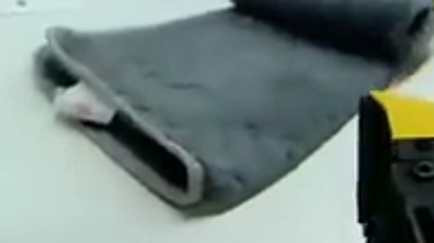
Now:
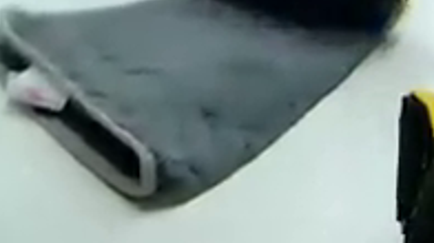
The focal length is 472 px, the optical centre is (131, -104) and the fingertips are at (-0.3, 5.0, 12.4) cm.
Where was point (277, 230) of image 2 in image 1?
[316, 235]
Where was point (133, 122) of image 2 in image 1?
[180, 134]
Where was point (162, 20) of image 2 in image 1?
[203, 38]
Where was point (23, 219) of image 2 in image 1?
[70, 228]
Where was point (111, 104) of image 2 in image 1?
[158, 118]
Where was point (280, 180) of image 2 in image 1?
[316, 188]
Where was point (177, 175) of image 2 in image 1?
[222, 184]
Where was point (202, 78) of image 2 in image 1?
[243, 92]
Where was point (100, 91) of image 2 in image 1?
[146, 105]
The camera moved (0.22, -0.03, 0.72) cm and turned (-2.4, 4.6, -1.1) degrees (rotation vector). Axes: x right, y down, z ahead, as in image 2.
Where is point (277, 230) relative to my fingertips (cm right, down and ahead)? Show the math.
Same point in image 1: (316, 235)
Lens distortion: too large to triangulate
Estimated depth ≈ 14.2 cm
Right of the camera ≈ 5.7 cm
Down from the camera ≈ 13.0 cm
Offset = (right, down, depth) - fingertips = (5.7, 13.0, 14.2) - (-0.3, 5.0, 12.4) = (6.0, 8.0, 1.8) cm
If I closed now, would that point be between the fingertips? no
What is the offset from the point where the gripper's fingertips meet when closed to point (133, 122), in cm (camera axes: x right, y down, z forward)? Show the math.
Same point in image 1: (180, 134)
Lens distortion: too large to triangulate
Estimated depth ≈ 19.3 cm
Right of the camera ≈ 0.1 cm
Down from the camera ≈ 10.1 cm
Offset = (right, down, depth) - fingertips = (0.1, 10.1, 19.3) - (-0.3, 5.0, 12.4) = (0.4, 5.1, 6.9) cm
If I closed now, would that point be between the fingertips? no
